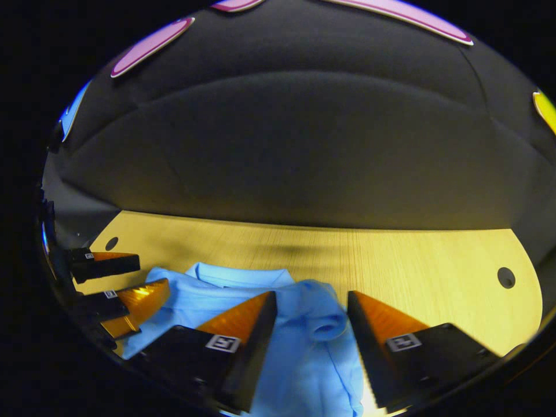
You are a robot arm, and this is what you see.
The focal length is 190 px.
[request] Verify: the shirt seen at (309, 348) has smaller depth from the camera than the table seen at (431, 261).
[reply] yes
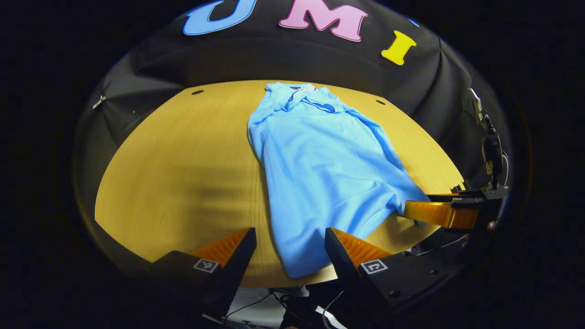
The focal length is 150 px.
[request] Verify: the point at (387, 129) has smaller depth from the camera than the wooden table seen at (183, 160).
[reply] no
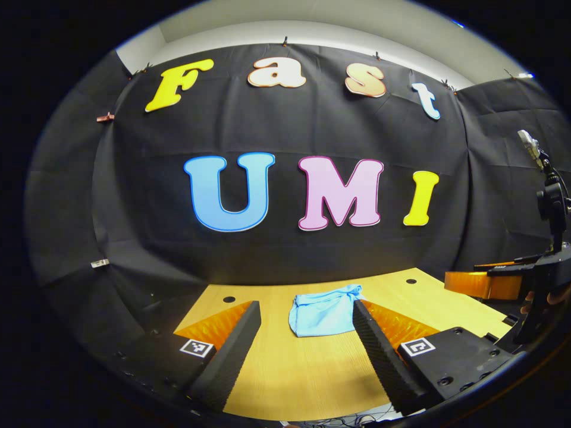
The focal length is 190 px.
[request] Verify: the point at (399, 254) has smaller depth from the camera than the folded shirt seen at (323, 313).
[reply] no
